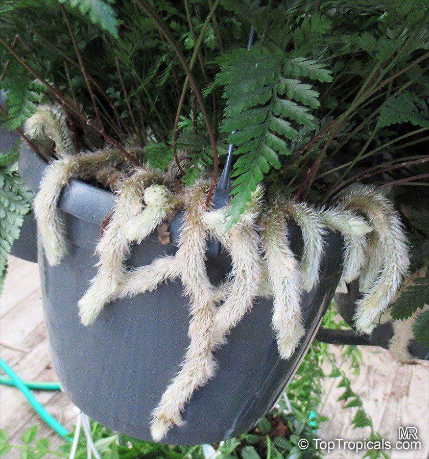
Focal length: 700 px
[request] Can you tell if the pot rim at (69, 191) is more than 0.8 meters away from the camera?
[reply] no
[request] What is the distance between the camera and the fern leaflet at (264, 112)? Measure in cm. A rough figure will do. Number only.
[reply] 46
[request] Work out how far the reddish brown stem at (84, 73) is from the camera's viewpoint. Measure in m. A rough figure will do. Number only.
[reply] 0.54
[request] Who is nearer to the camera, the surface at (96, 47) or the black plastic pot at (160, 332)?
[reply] black plastic pot at (160, 332)
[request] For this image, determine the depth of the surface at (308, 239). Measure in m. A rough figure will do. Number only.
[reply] 0.51
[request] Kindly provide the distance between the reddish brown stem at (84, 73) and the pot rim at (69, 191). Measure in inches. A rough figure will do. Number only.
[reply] 4
